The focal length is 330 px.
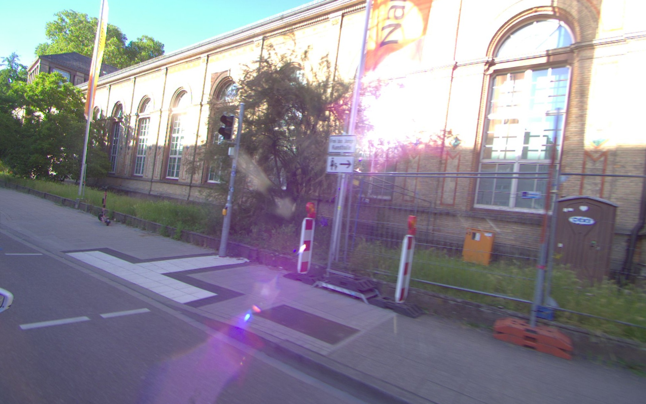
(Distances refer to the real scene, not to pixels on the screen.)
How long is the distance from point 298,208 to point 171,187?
14.9 m

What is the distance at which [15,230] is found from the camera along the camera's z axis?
888 centimetres

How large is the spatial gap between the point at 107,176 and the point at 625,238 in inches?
1147

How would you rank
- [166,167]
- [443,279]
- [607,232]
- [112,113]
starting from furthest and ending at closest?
[112,113] → [166,167] → [607,232] → [443,279]

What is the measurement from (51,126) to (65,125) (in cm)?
146

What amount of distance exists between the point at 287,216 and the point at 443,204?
5350 mm

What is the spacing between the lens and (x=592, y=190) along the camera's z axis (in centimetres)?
860

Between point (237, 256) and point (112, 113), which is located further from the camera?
point (112, 113)

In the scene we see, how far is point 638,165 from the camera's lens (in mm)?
8024

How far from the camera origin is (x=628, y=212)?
317 inches

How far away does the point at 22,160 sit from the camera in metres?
22.1

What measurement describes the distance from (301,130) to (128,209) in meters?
7.55

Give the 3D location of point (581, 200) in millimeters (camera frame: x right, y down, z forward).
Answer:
(5798, -223, 7493)

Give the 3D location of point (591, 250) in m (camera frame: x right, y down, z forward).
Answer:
(5.85, 0.84, 7.27)

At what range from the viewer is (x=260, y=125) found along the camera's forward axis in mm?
9460

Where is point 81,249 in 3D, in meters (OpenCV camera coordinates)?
(-5.45, 0.83, 7.45)

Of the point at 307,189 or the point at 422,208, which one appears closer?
the point at 307,189

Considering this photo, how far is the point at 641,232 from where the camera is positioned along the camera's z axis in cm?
781

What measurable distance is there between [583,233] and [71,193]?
2091 cm

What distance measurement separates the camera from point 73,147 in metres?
22.5

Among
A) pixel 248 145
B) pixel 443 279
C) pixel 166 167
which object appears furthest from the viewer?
pixel 166 167

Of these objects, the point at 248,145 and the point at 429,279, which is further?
the point at 248,145

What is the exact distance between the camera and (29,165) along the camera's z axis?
2182cm
